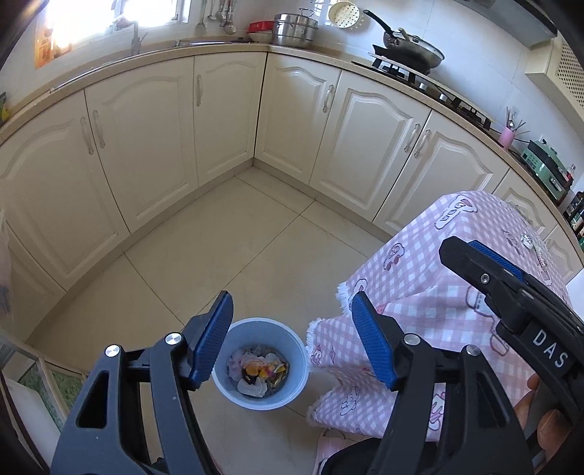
Question: Given pixel (354, 214) and pixel (458, 186), return the one farther from the camera.
Answer: pixel (354, 214)

Question: If you stretched a string from pixel (354, 214) straight to pixel (214, 409), how long would it be?
Answer: 111.0 cm

Question: Quick one: depth of pixel (391, 298)?
Answer: 32.5 cm

